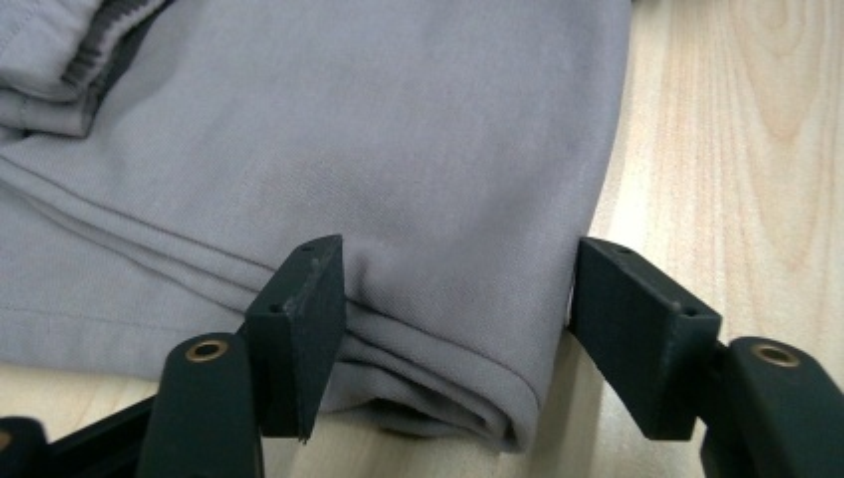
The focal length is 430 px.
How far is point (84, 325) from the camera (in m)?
0.095
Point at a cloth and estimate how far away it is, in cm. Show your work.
Position in the image: (395, 124)
Edges: (85, 139), (587, 229)
Span in the image = √((587 - 85)² + (229 - 139)²) = 510 px
Real span ≈ 12.9 cm
Distance from the camera = focal length × real span / span in the image = 430 × 12.9 / 510 = 10.9 cm
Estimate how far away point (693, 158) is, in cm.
12.9
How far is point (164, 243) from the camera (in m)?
0.098
